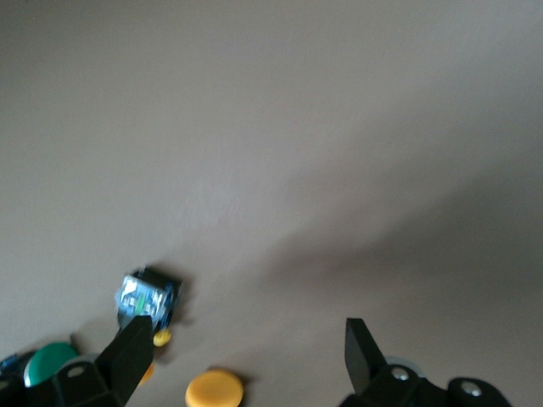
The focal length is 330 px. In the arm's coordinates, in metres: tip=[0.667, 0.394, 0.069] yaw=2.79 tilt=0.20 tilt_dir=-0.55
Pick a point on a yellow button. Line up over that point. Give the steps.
Yellow button: pixel (214, 389)
Spot straight below the gripper: (277, 280)
Error right in the image ≈ -0.042 m
Error up in the image ≈ -0.075 m
Image right, in the arm's axes = (cos(yaw), sin(yaw)) = (cos(2.79), sin(2.79)) = (-0.939, 0.344)
Image up, in the arm's axes = (-sin(yaw), cos(yaw)) = (-0.344, -0.939)
Move = error right · image right + error up · image up = -0.042 · (-0.939, 0.344) + (-0.075) · (-0.344, -0.939) = (0.065, 0.056) m
New position = tip + move = (0.667, 0.394) + (0.065, 0.056) = (0.732, 0.450) m
Distance to move = √(0.065² + 0.056²) = 0.086 m
Lined up to begin with (within 0.02 m)? 0.086 ≥ 0.02, so no
